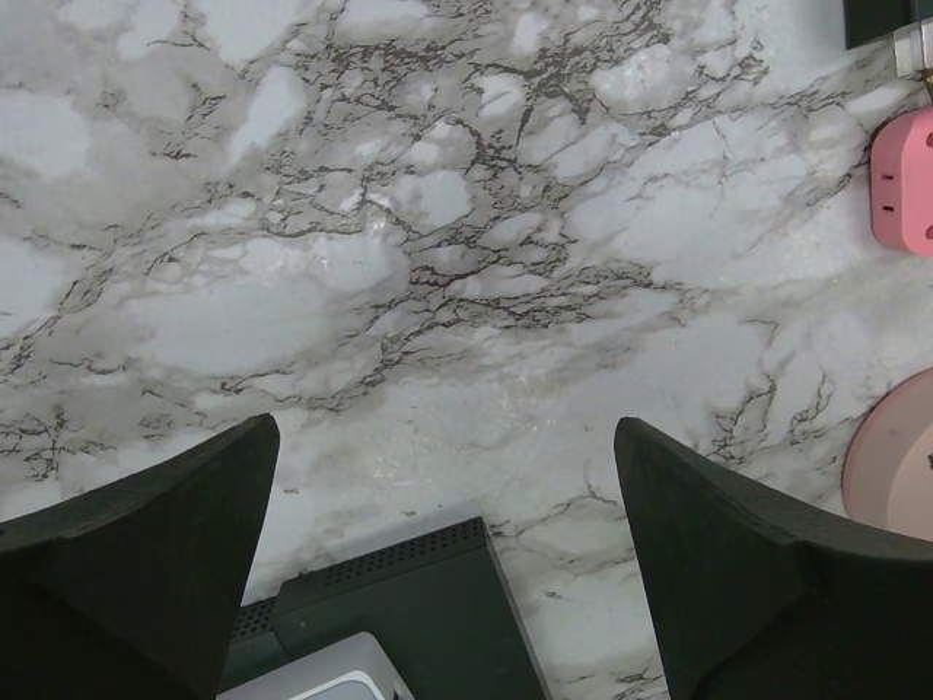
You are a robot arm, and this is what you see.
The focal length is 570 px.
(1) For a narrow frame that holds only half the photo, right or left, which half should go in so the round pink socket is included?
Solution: Right
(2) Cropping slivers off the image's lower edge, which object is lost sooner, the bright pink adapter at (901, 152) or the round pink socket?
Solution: The round pink socket
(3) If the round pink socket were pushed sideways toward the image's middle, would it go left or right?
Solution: Left
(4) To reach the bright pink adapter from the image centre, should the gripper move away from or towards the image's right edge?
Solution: Towards
